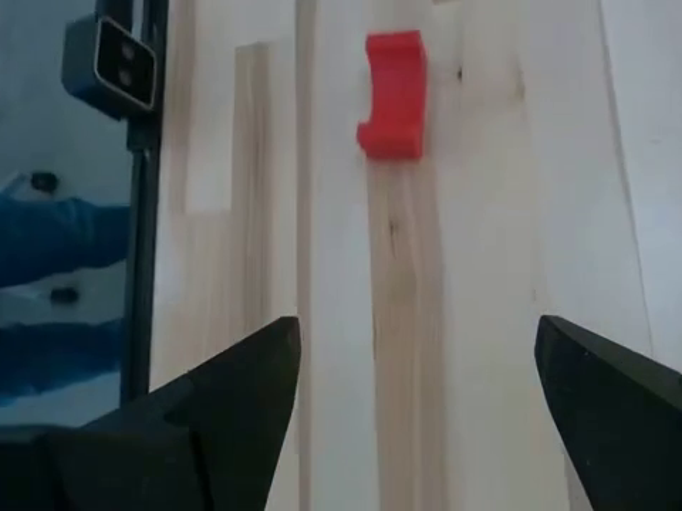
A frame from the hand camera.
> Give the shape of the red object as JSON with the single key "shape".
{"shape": "C-like bracket"}
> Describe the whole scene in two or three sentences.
The view looks down on a pale wooden tabletop with visible planks and grain, where a small red piece sits near the top. Two black gripper fingers come in from the lower left and lower right. On the left, past the table's edge, there is a black bar with a small dark device on it, and blue shapes that look like someone's clothed legs.
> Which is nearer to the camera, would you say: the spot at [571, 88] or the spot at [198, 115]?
spot at [571, 88]
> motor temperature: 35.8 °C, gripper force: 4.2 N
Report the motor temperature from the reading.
The motor temperature is 35.8 °C.
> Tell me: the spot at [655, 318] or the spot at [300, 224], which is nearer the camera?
spot at [655, 318]
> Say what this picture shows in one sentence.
A red, bracket-shaped block lies on a light wooden surface, with the dark fingers of a gripper reaching in from the bottom corners.
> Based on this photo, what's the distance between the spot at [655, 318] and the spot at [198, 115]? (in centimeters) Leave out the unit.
29.0
